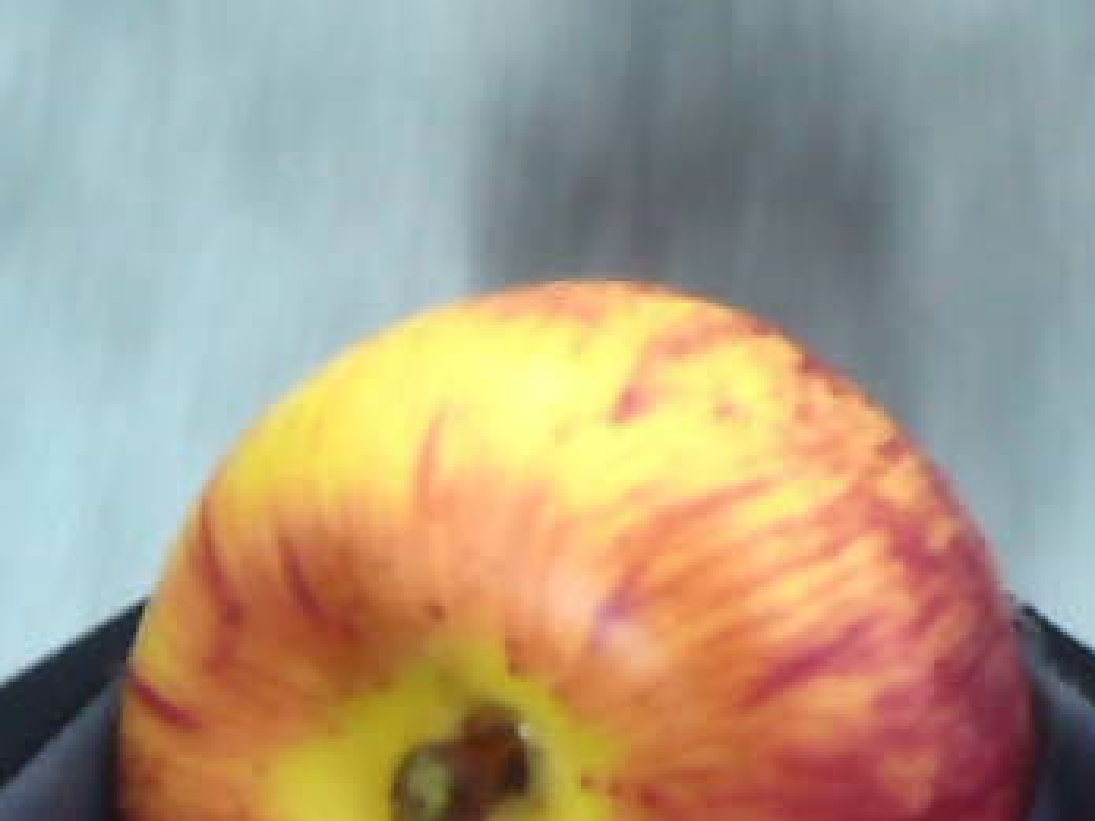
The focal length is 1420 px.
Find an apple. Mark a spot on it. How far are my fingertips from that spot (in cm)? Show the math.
Where the fingertips would meet: at (604, 623), depth ~ 13.4 cm
Apple: at (575, 655), depth ~ 8.9 cm
Ahead = object depth - fingertip depth = 8.9 - 13.4 = -4.5 cm
Right of the fingertips ~ -0.2 cm
Down from the fingertips ~ -0.7 cm
Distance = sqrt(ahead**2 + right**2 + down**2) = sqrt((-4.5)**2 + (-0.2)**2 + (-0.7)**2) = 4.6 cm
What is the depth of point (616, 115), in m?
0.172
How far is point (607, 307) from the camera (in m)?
0.102
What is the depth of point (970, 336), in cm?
16.5
